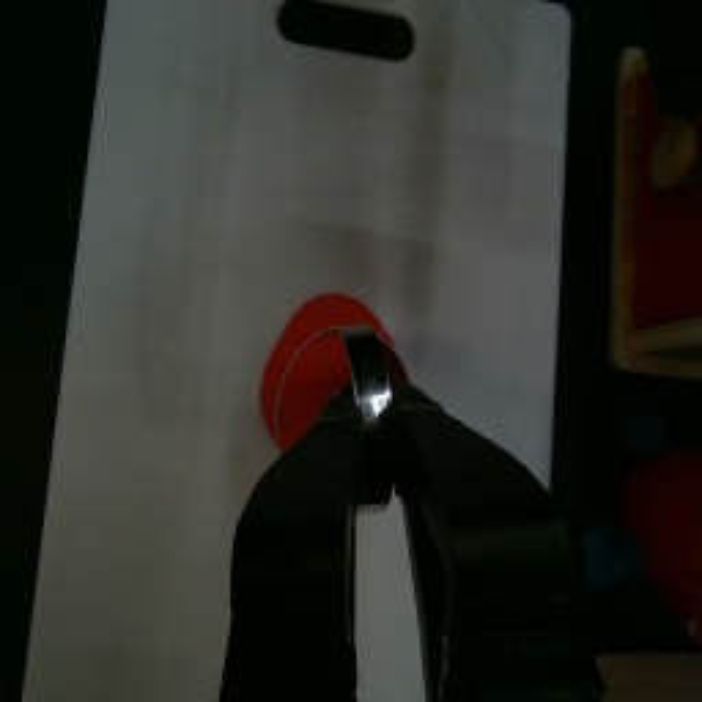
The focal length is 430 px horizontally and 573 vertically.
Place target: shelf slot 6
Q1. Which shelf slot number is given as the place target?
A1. The place target is shelf slot 6.

Q2. i need the depth for the surface at (x=626, y=130)
In centimeters, please. Answer in a sentence.
A2. Looking through the camera, the surface at (x=626, y=130) is about 26.4 centimeters away.

Q3. What's the depth of the white cutting board at pixel (x=196, y=250) in this frame? In centimeters, please. Answer in a sentence.
A3. The camera is separated from the white cutting board at pixel (x=196, y=250) by 24.6 centimeters.

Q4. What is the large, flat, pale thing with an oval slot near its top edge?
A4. It looks like a white cutting board with a handle hole.

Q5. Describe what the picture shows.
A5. In a dimly lit scene, a black gripper holds a shiny metal band over a flat red piece on a white board, with some red objects off to the right.

